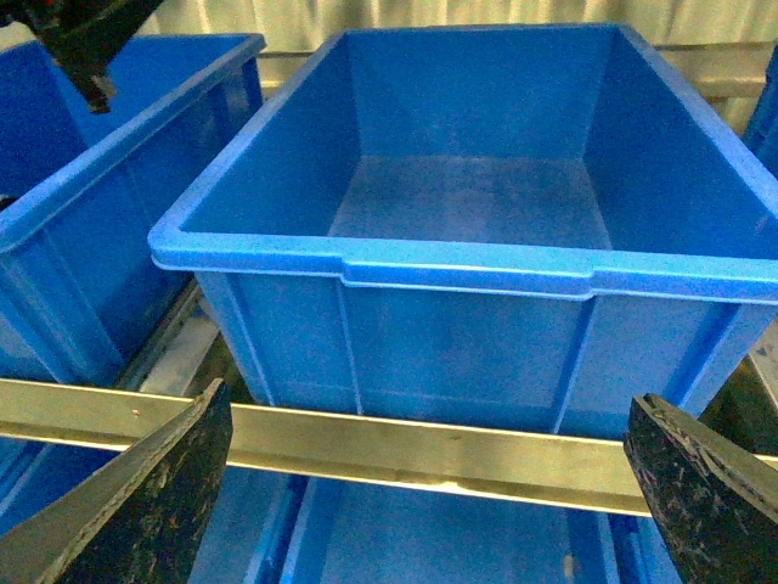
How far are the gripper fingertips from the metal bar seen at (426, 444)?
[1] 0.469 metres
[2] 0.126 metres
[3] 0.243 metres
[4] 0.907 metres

3

